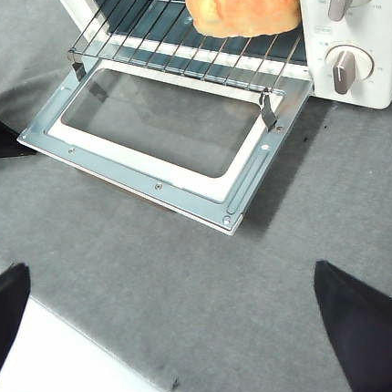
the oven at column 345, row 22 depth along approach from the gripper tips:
21.1 centimetres
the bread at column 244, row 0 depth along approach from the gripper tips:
26.7 centimetres
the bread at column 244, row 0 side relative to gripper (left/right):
Right
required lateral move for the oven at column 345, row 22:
Right
